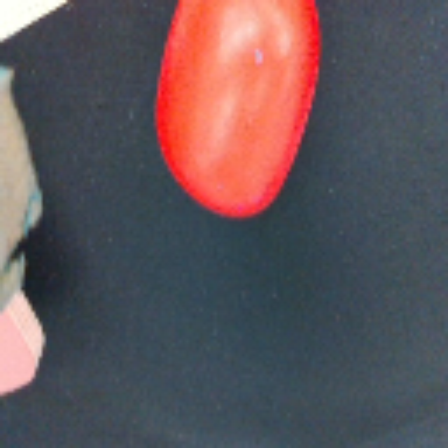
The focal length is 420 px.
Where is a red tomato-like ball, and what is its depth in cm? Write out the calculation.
Position in the image: (239, 78)
Endpoints: (159, 108), (309, 108)
Apparent span = 309 - 159 = 150 px
Physical span ≈ 4.5 cm
Distance from the camera = focal length · physical span / apparent span = 420 · 4.5 / 150 = 12.6 cm
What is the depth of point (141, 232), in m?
0.174
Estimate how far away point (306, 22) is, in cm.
11.9
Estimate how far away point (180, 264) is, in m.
0.180
